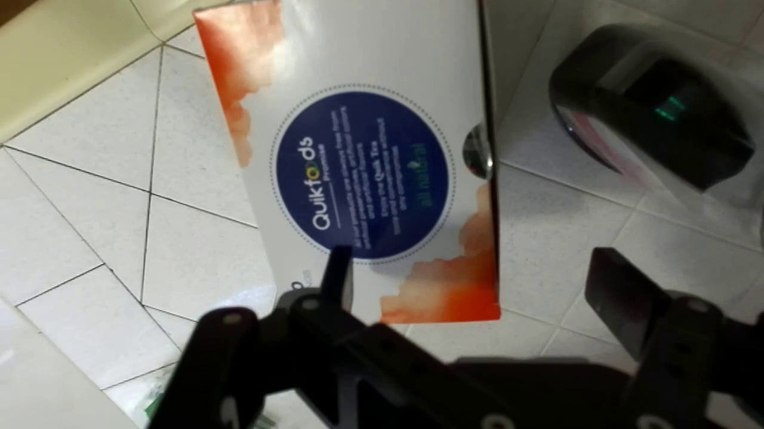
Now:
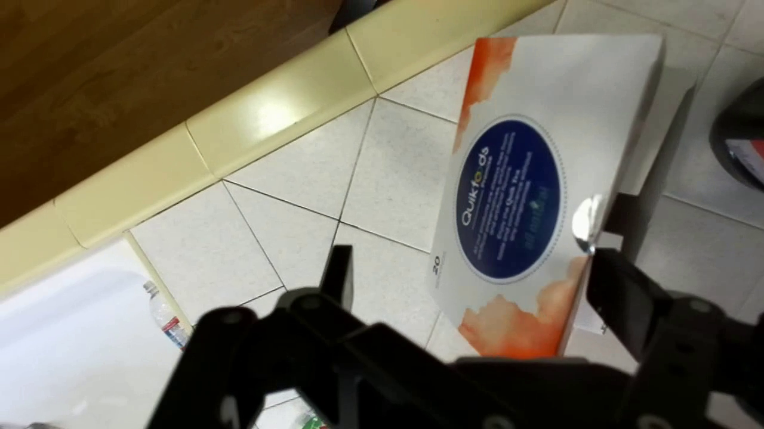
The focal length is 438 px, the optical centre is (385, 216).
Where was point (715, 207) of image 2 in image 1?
[558, 176]
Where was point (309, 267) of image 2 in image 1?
[128, 244]
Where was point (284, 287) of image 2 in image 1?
[106, 265]
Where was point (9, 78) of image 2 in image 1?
out of view
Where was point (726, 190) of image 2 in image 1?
[570, 158]
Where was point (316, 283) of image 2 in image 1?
[140, 261]
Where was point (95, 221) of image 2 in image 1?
out of view
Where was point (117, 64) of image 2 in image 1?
out of view
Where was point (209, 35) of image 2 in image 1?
out of view
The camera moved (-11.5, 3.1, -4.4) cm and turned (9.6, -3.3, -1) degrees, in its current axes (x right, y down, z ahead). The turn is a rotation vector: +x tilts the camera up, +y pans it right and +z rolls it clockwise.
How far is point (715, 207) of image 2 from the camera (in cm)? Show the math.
Match in image 1: (558, 176)
Lens distortion: small
Corrected for the turn = (558, 176) rotated by (-9.6, 3.3, 1) degrees = (588, 253)
Shift in x = 588 - 715 = -127 px
Pixels from centre = 588 - 385 = 203 px
Depth = (focal length * move right - pixels from centre * move ahead) / shift = (438 * (-11.5) - 203 * (-4.4)) / (-127) = (-5037 - (-893.2)) / (-127) = -4143.8 / (-127) = 32.6 cm
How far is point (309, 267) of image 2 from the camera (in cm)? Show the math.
Match in image 1: (128, 244)
Lens distortion: small
Corrected for the turn = (128, 244) rotated by (-9.6, 3.3, 1) degrees = (154, 313)
Shift in x = 154 - 309 = -155 px
Pixels from centre = 154 - 385 = -231 px
Depth = (focal length * move right - pixels from centre * move ahead) / shift = (438 * (-11.5) - (-231) * (-4.4)) / (-155) = (-5037 - 1016.4) / (-155) = -6053.4 / (-155) = 39.1 cm
